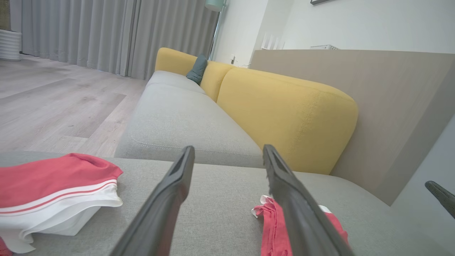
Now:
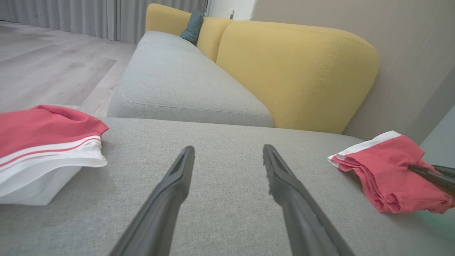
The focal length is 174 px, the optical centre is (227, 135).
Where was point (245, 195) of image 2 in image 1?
[229, 233]
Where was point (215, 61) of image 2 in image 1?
[216, 101]
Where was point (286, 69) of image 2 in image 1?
[276, 114]
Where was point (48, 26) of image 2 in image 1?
[66, 61]
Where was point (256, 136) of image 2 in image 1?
[245, 178]
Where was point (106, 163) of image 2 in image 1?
[121, 203]
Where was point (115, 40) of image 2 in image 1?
[126, 75]
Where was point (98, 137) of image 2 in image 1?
[115, 180]
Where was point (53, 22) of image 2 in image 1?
[71, 58]
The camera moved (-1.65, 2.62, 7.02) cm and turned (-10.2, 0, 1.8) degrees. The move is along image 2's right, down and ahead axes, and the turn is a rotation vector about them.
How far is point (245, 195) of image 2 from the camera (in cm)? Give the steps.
Same point in image 1: (229, 233)
Lens distortion: small
With the camera's turn undone = (229, 233) rotated by (10.2, 0, -1.8) degrees = (231, 195)
Disparity in x = 231 - 245 = -14 px
Pixels from centre = 231 - 227 = 4 px
Depth = (focal length * move right - pixels from centre * move ahead) / disparity = (174 * (-1.65) - 4 * 7.02) / (-14) = (-287.1 - 28.08) / (-14) = -315.18 / (-14) = 22.5 cm
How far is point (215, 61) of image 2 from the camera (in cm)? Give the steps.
Same point in image 1: (216, 101)
Lens distortion: small
With the camera's turn undone = (216, 101) rotated by (10.2, 0, -1.8) degrees = (214, 68)
Disparity in y = 68 - 61 = 7 px, too small to triangulate
Depth by eye: about 155.0 cm
